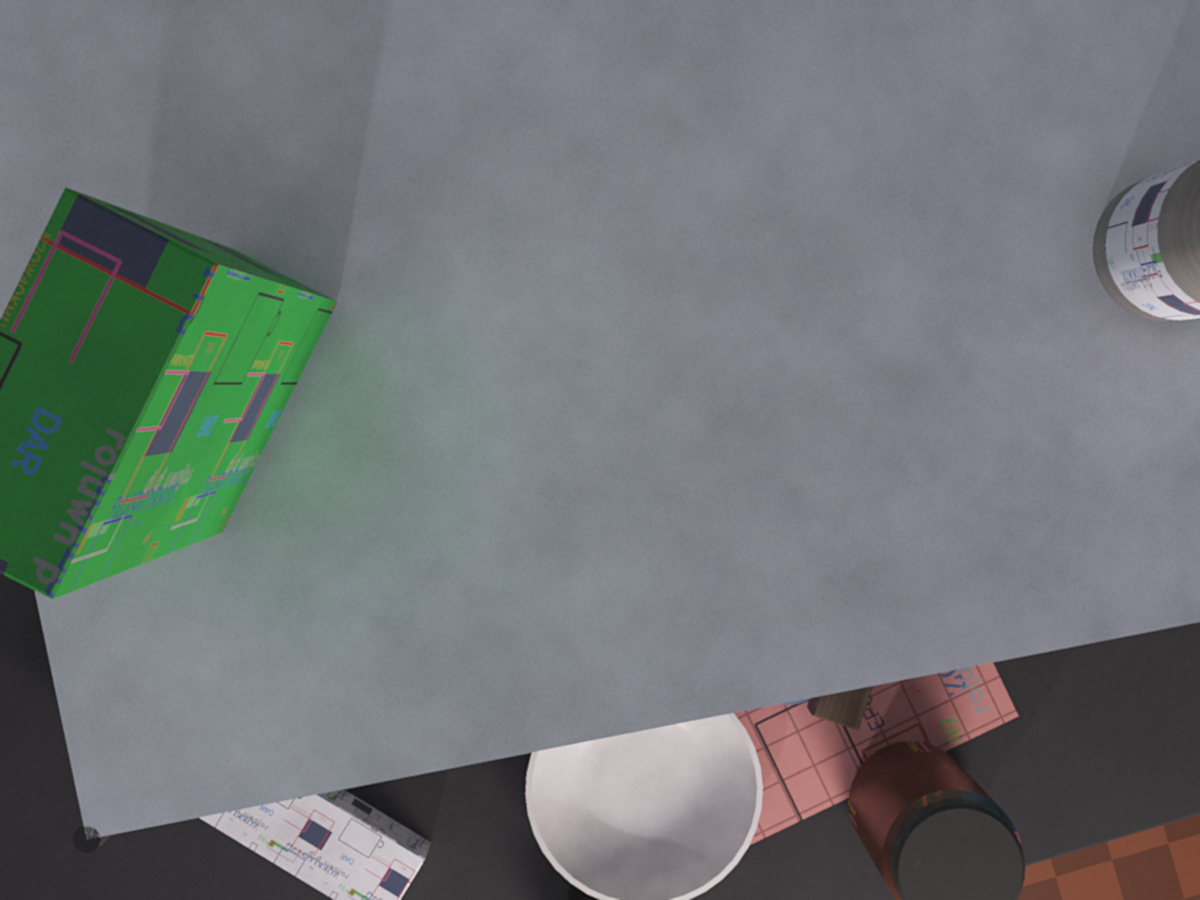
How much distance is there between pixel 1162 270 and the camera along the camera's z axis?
51.3 centimetres

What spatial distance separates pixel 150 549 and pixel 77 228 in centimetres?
11.2

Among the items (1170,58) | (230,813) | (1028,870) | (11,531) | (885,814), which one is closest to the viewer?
(11,531)

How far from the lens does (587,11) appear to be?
57.4 cm

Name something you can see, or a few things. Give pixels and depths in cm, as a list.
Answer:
- bowl [648, 808]: 101.2 cm
- jar [934, 827]: 86.9 cm

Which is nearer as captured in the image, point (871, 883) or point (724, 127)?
point (724, 127)

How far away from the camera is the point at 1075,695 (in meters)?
1.014

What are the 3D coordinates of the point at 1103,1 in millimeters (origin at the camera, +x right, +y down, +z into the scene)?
(161, -143, 573)

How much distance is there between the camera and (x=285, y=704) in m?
0.582

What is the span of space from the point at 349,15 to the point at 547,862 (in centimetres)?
58.1

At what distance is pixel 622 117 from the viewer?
57.5 centimetres

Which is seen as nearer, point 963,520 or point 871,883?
point 963,520

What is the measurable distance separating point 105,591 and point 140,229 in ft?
0.707

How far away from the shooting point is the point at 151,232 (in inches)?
15.59

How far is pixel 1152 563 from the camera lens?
0.580 m

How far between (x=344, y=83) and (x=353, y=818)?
51.8cm

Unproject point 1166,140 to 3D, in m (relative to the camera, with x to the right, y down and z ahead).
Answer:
(0.181, -0.099, 0.575)

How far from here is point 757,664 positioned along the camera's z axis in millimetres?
581
